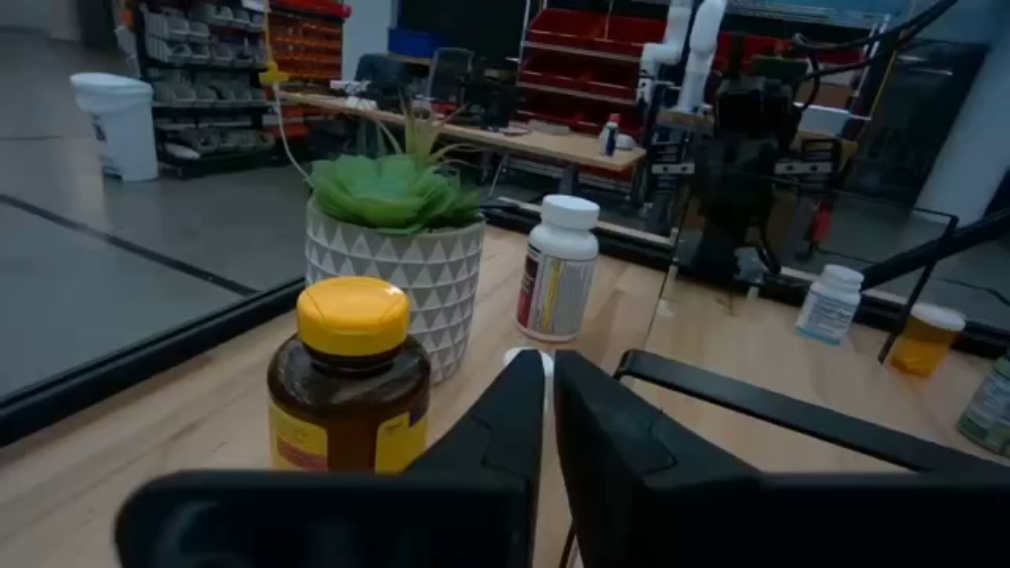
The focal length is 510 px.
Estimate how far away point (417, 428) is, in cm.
22.9
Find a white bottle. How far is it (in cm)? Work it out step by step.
Position in the image: (562, 251)
Endpoints: (526, 263), (591, 274)
Size in the image = √((591 − 526)² + (274 − 263)²) = 66 px
Real size ≈ 6.1 cm
Depth = focal length × real size ÷ size in the image = 510 × 6.1 ÷ 66 = 47.1 cm
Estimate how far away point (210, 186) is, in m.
3.549
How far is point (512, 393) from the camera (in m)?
0.082
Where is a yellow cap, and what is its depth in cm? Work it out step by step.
Position in the image: (352, 306)
Endpoints: (297, 316), (407, 316)
Size in the image = 407 − 297 = 110 px
Real size ≈ 4.4 cm
Depth = focal length × real size ÷ size in the image = 510 × 4.4 ÷ 110 = 20.4 cm
